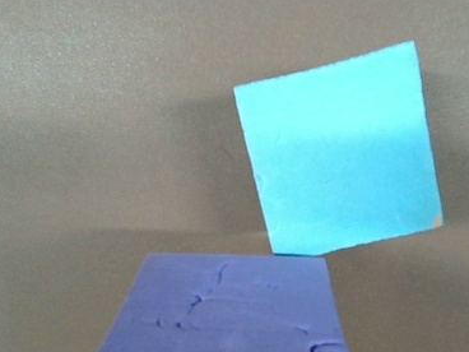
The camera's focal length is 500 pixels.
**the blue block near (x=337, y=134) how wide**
approximately 5.7cm

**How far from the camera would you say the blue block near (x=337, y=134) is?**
approximately 16.0cm

